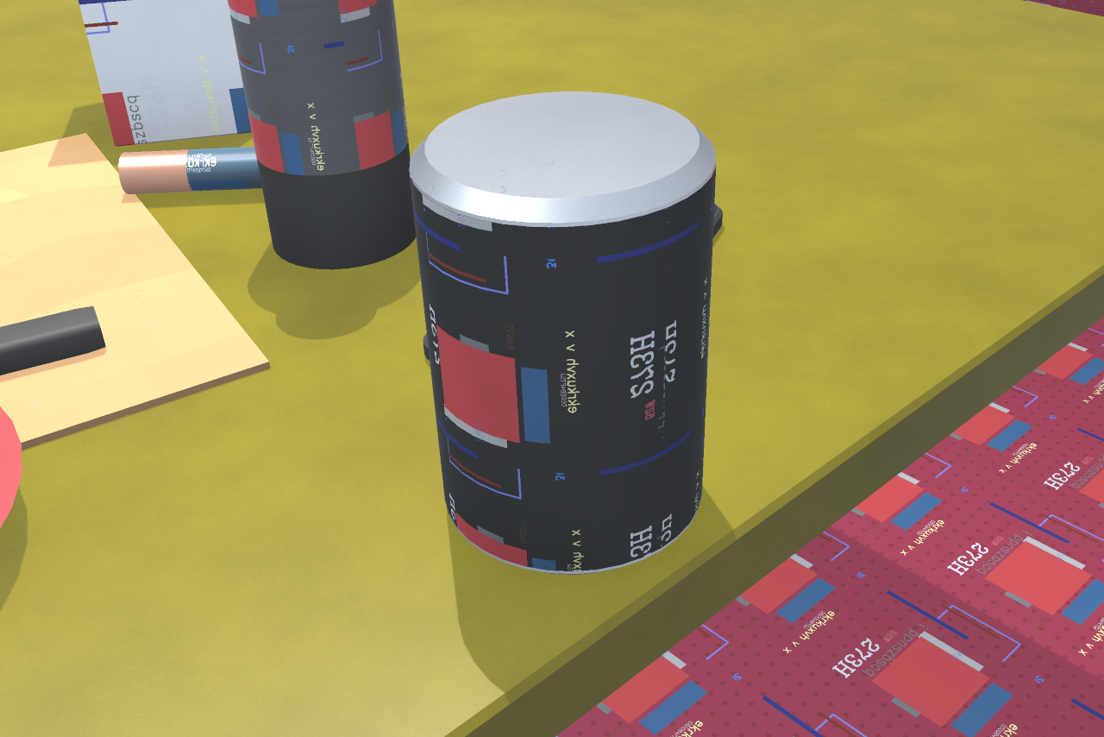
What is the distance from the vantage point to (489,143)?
284mm

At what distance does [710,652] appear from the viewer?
116.6 cm

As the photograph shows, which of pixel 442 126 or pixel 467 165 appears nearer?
pixel 467 165

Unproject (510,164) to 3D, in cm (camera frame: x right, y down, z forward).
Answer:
(-1.0, -4.7, 27.3)

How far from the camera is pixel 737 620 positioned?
1.202m

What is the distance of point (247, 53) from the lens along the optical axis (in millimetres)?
430

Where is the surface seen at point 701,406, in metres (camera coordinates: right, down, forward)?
(0.039, 0.010, 0.311)

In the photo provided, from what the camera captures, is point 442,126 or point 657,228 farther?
point 442,126

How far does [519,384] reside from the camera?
281 millimetres

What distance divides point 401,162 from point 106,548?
0.647 ft

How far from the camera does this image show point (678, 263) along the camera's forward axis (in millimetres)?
273

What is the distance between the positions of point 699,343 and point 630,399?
0.025 metres

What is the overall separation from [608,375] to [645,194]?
4.5 centimetres

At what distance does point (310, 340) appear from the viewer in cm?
42.3

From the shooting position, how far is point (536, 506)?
0.986 feet

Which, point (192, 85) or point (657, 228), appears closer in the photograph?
point (657, 228)

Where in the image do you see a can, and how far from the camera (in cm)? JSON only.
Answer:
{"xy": [567, 324], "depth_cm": 27.0}

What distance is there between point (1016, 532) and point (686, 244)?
1.149 m
